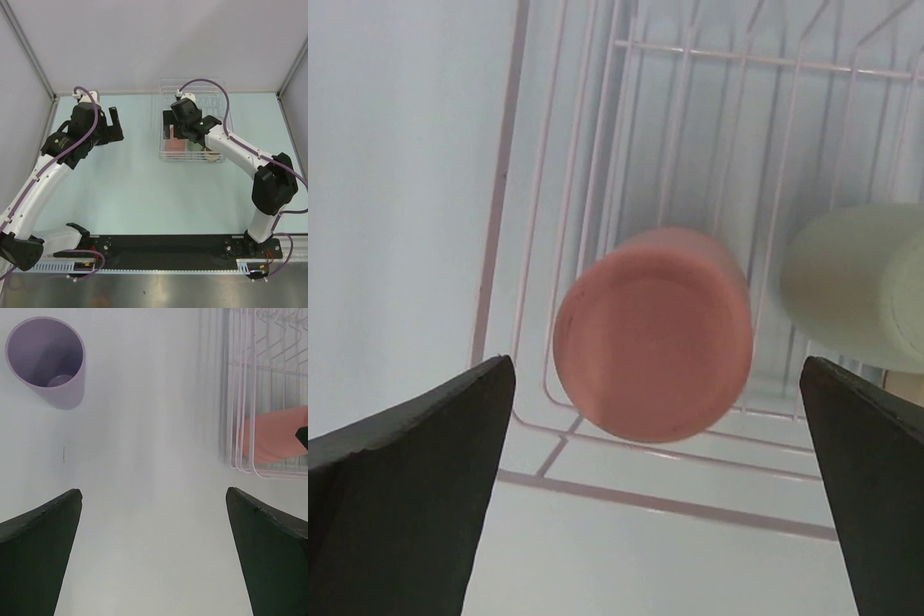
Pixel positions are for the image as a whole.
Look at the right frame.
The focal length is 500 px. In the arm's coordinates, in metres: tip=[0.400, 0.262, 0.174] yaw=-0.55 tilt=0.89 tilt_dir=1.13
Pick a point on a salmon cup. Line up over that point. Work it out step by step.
Salmon cup: at (652, 334)
Spot straight below the gripper: (656, 367)
Error right in the picture: about -0.001 m
Error up in the picture: about 0.010 m
Picture right, in the arm's axes = (cos(yaw), sin(yaw)) = (cos(-0.55), sin(-0.55)) = (0.853, -0.523)
Picture up, in the arm's axes = (-sin(yaw), cos(yaw)) = (0.523, 0.853)
Move = error right * picture right + error up * picture up = -0.001 * (0.853, -0.523) + 0.010 * (0.523, 0.853) = (0.004, 0.009) m
New position = tip + move = (0.400, 0.262) + (0.004, 0.009) = (0.404, 0.271) m
Distance to move = sqrt(0.004^2 + 0.009^2) = 0.010 m
Lined up before the move (within 0.02 m)? 0.010 < 0.02, so yes
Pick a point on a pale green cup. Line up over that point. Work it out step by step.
Pale green cup: at (905, 289)
Spot straight below the gripper: (656, 367)
Error right in the picture: about 0.078 m
Error up in the picture: about 0.023 m
Picture right, in the arm's axes = (cos(yaw), sin(yaw)) = (cos(-0.55), sin(-0.55)) = (0.853, -0.523)
Picture up, in the arm's axes = (-sin(yaw), cos(yaw)) = (0.523, 0.853)
Move = error right * picture right + error up * picture up = 0.078 * (0.853, -0.523) + 0.023 * (0.523, 0.853) = (0.079, -0.021) m
New position = tip + move = (0.400, 0.262) + (0.079, -0.021) = (0.479, 0.241) m
Distance to move = sqrt(0.079^2 + (-0.021)^2) = 0.082 m
Lined up before the move (within 0.02 m)? 0.082 >= 0.02, so no
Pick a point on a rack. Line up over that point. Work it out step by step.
Rack: at (580, 154)
Spot straight below the gripper: (656, 367)
Error right in the picture: about -0.067 m
Error up in the picture: about 0.110 m
Picture right, in the arm's axes = (cos(yaw), sin(yaw)) = (cos(-0.55), sin(-0.55)) = (0.853, -0.523)
Picture up, in the arm's axes = (-sin(yaw), cos(yaw)) = (0.523, 0.853)
Move = error right * picture right + error up * picture up = -0.067 * (0.853, -0.523) + 0.110 * (0.523, 0.853) = (0.000, 0.129) m
New position = tip + move = (0.400, 0.262) + (0.000, 0.129) = (0.400, 0.391) m
Distance to move = sqrt(0.000^2 + 0.129^2) = 0.129 m
Lined up before the move (within 0.02 m)? 0.129 >= 0.02, so no
